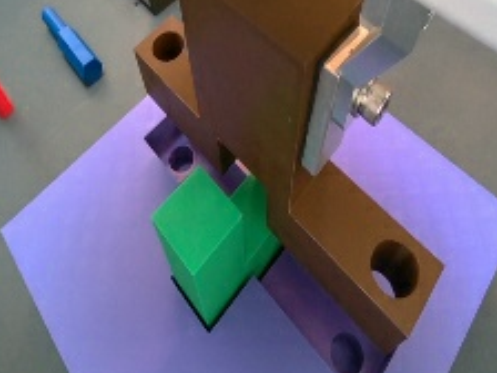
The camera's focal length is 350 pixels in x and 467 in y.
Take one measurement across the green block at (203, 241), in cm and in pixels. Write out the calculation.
Real span ≈ 6.2 cm
Edges: (171, 195), (237, 289)
Apparent span = √((237 - 171)² + (289 - 195)²) = 115 px
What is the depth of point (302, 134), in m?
0.13
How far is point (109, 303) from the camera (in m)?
0.20
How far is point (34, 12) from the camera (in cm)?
40.7
